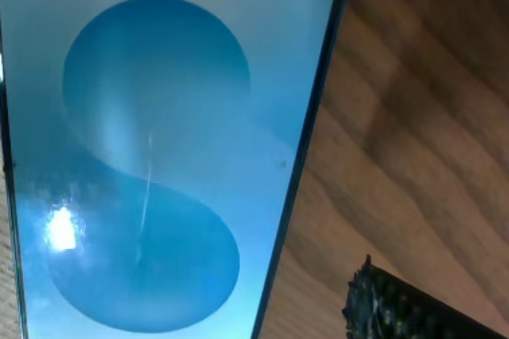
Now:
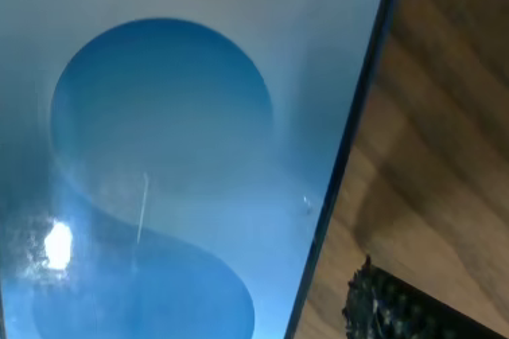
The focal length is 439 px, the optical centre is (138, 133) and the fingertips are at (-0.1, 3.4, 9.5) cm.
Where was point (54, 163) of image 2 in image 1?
[65, 122]
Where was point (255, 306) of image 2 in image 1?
[239, 250]
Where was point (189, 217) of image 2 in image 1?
[182, 170]
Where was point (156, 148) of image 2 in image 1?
[151, 109]
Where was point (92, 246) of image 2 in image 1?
[100, 199]
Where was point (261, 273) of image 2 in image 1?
[245, 219]
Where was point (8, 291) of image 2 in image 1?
[26, 243]
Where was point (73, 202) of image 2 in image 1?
[84, 157]
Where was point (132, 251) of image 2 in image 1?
[135, 204]
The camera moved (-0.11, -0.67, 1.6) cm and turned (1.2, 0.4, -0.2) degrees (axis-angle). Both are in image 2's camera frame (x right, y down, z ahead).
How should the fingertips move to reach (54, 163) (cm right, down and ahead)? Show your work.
Match in image 1: (65, 122)
Lens distortion: small
With the camera's turn undone = (65, 122) rotated by (-1.2, -0.4, 0.2) degrees = (62, 131)
Parallax in y = 131 - 163 = -32 px
Pixels from centre = 131 - 133 = -2 px
Depth = (focal length * move down - pixels from centre * move ahead) / parallax = (439 * (-0.67) - (-2) * 1.6) / (-32) = (-294.13 - (-3.2)) / (-32) = -290.93 / (-32) = 9.1 cm
Right of the camera = (x - centre x) * depth / focal length = (54 - 138) * 9.1 / 439 = -1.7 cm
Down from the camera = (y - centre y) * depth / focal length = (163 - 133) * 9.1 / 439 = 0.6 cm
Offset = (right, down, depth) - fingertips = (-1.7, 0.6, 9.1) - (-0.1, 3.4, 9.5) = (-1.6, -2.8, -0.4) cm
Is that point where the fingertips would close? no
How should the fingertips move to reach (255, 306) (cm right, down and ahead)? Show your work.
Match in image 1: (239, 250)
Lens distortion: small
With the camera's turn undone = (239, 250) rotated by (-1.2, -0.4, 0.2) degrees = (236, 260)
Parallax in y = 260 - 306 = -46 px
Pixels from centre = 260 - 133 = 127 px
Depth = (focal length * move down - pixels from centre * move ahead) / parallax = (439 * (-0.67) - 127 * 1.6) / (-46) = (-294.13 - 203.2) / (-46) = -497.33 / (-46) = 10.8 cm
Right of the camera = (x - centre x) * depth / focal length = (255 - 138) * 10.8 / 439 = 2.9 cm
Down from the camera = (y - centre y) * depth / focal length = (306 - 133) * 10.8 / 439 = 4.3 cm
Offset = (right, down, depth) - fingertips = (2.9, 4.3, 10.8) - (-0.1, 3.4, 9.5) = (3.0, 0.9, 1.3) cm
Is that point where the fingertips would close? maybe
